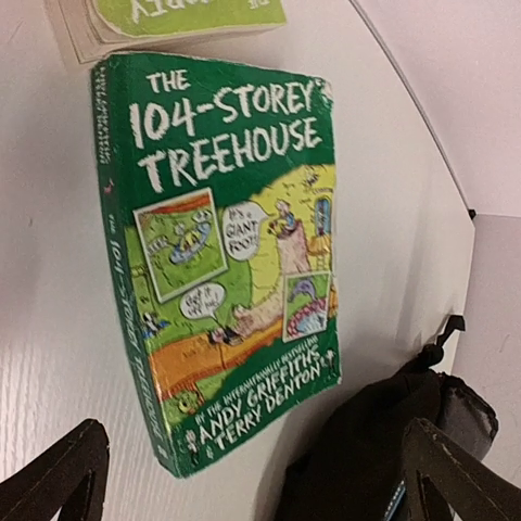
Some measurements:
The left/right gap between the gripper fingers and the green paperback seen at <231, 250> measures 14 millimeters left.
In my own camera frame, to point at the green paperback seen at <231, 250> I have to go up.
To be level with the green paperback seen at <231, 250>, the gripper must still advance 93 millimeters.
